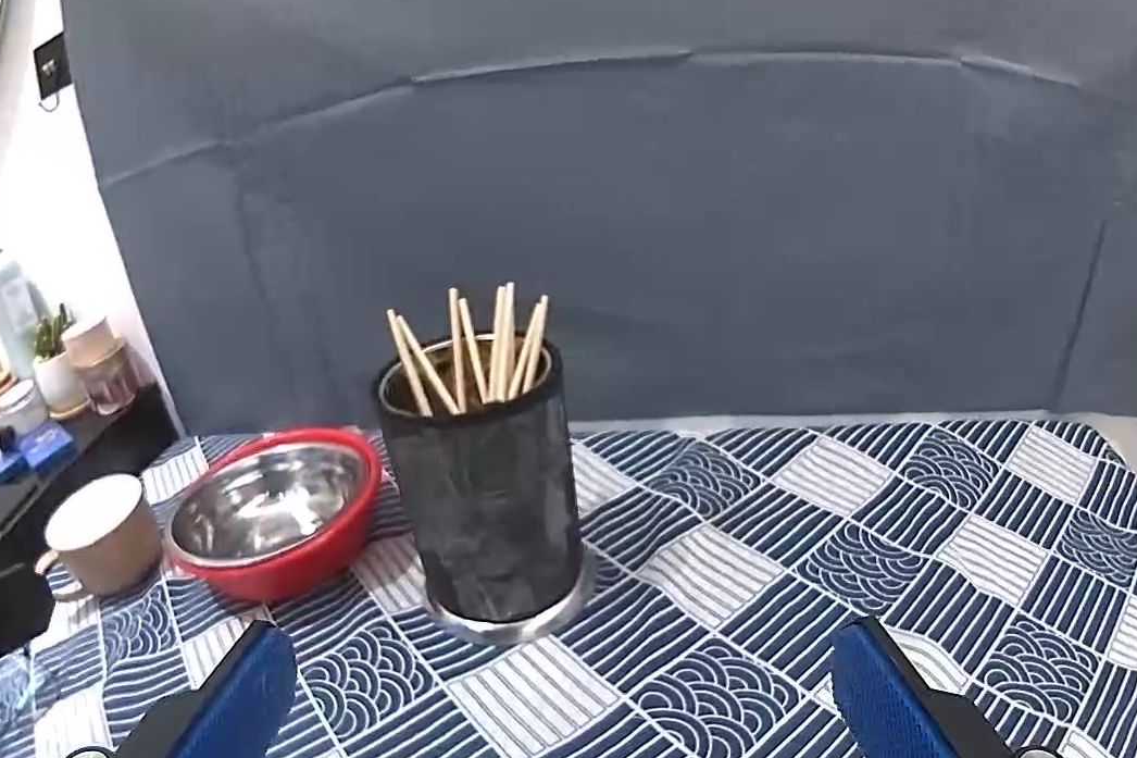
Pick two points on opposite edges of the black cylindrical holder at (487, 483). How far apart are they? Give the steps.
Physical span ≈ 9.6 cm
Edges: (405, 506), (573, 487)
Span in the image = √((573 - 405)² + (506 - 487)²) = 169 px
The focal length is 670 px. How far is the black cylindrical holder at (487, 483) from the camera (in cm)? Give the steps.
Depth = focal length · physical span / span in the image = 670 · 9.6 / 169 = 38.1 cm
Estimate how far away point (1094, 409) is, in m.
0.49
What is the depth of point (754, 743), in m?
0.32
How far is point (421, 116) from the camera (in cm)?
46.9
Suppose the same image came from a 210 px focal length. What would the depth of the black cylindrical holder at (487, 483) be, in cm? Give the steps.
Depth = focal length · physical span / span in the image = 210 · 9.6 / 169 = 11.9 cm
